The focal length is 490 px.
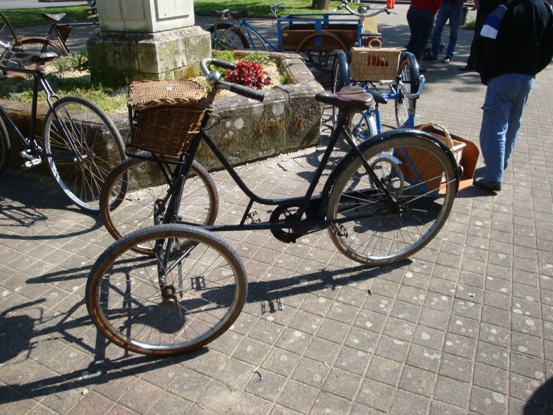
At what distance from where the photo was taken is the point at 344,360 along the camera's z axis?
9.24 feet

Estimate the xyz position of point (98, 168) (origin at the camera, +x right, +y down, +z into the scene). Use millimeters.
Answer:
(-1602, -351, 4371)

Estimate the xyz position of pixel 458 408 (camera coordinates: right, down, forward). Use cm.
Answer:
(95, 104, 252)

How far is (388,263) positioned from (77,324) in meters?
2.20

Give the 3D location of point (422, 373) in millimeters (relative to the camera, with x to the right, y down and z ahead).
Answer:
(823, 932, 2734)

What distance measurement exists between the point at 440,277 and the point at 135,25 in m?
4.06

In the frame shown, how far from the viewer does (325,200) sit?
127 inches

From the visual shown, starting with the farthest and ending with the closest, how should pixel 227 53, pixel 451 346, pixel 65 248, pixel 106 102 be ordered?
pixel 227 53 → pixel 106 102 → pixel 65 248 → pixel 451 346

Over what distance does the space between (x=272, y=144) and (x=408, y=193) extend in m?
1.74

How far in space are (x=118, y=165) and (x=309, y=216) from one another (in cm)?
132

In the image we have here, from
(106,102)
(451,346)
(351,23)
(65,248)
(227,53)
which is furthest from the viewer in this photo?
(351,23)

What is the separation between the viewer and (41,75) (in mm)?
4176

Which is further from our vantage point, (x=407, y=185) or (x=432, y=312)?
(x=407, y=185)

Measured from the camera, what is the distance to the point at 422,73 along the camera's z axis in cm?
945

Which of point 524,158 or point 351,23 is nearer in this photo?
point 524,158

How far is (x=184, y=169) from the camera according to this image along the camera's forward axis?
2.91 metres

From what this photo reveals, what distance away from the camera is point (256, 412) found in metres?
2.50

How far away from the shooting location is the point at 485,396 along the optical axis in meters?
2.59

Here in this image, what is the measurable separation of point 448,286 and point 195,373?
185cm

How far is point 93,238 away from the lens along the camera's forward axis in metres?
3.95

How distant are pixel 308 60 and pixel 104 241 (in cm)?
674

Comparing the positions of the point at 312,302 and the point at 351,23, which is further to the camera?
the point at 351,23

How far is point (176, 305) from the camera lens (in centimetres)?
316
